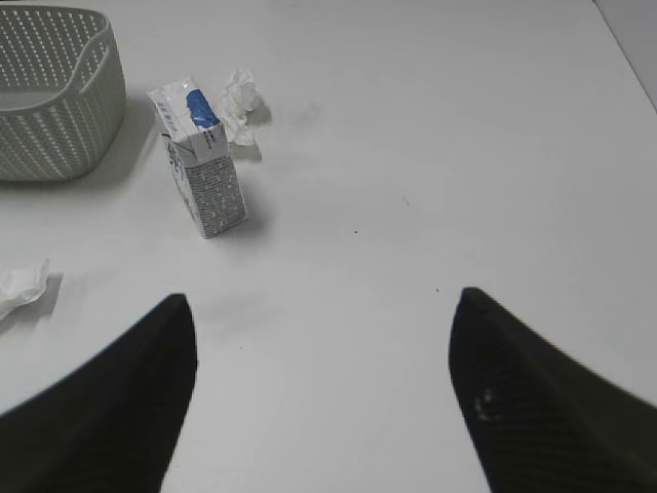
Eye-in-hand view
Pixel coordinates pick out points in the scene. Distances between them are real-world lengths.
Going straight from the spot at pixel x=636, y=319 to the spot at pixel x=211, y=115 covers 32.4 centimeters.
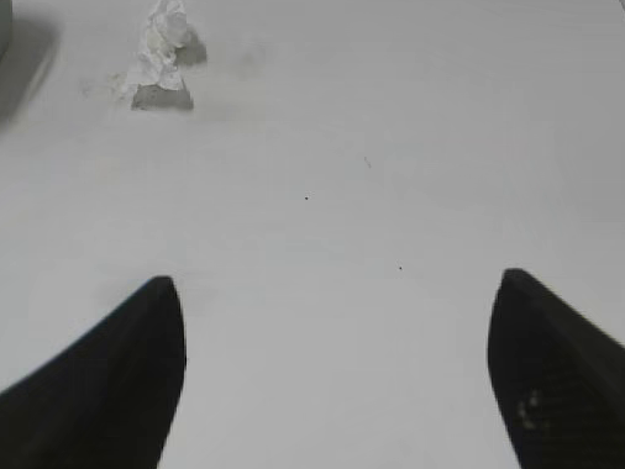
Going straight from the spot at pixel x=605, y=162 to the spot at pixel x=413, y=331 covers 20.1 centimeters.
